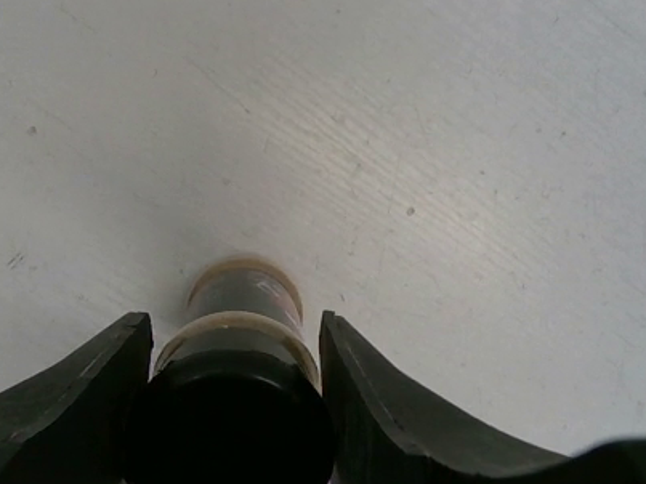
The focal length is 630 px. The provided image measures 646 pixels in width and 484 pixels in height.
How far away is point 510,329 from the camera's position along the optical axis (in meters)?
0.234

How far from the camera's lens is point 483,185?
0.743 ft

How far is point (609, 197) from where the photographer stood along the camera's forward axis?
0.233 m

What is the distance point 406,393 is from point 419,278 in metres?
0.132

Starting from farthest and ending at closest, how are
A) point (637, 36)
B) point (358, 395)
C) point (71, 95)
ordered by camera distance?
point (637, 36) > point (71, 95) > point (358, 395)

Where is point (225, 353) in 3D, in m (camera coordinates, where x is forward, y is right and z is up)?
(0.113, -0.018, -0.020)

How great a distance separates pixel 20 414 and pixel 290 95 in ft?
0.505

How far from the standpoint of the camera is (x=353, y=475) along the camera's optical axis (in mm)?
102

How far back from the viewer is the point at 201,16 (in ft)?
0.680

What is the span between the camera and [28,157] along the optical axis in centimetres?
20.5

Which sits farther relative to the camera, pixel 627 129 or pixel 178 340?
pixel 627 129

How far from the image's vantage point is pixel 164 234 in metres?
0.214

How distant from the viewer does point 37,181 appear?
20.7 cm

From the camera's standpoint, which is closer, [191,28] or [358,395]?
[358,395]

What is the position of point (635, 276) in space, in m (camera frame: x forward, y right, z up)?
(0.238, 0.113, -0.013)

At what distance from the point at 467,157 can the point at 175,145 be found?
0.101 metres

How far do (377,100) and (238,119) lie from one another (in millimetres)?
48
